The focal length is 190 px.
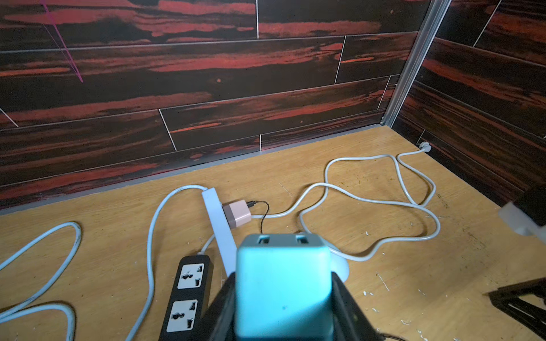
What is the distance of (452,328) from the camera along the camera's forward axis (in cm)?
29.2

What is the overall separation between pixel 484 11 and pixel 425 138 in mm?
302

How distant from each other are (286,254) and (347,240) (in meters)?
0.353

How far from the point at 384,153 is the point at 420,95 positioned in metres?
0.217

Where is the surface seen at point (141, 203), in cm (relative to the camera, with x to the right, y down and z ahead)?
(-30.6, 6.4, 42.2)

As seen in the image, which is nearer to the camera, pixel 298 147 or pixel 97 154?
pixel 97 154

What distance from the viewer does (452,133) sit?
0.545 meters

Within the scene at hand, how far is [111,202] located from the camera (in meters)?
0.421

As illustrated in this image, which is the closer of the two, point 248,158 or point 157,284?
point 157,284

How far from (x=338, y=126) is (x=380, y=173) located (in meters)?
0.209

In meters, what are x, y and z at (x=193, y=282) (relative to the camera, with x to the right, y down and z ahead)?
(-0.132, 0.157, 0.291)

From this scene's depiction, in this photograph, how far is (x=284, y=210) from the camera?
1.392 feet

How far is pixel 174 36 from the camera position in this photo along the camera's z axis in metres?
0.332

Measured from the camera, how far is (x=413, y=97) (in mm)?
620

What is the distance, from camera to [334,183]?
484mm

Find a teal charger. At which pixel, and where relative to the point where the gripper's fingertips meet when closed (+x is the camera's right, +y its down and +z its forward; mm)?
(282, 265), offset (1, -18, -25)

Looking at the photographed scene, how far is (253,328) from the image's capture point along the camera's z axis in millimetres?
68

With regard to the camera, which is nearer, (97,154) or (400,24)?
(97,154)
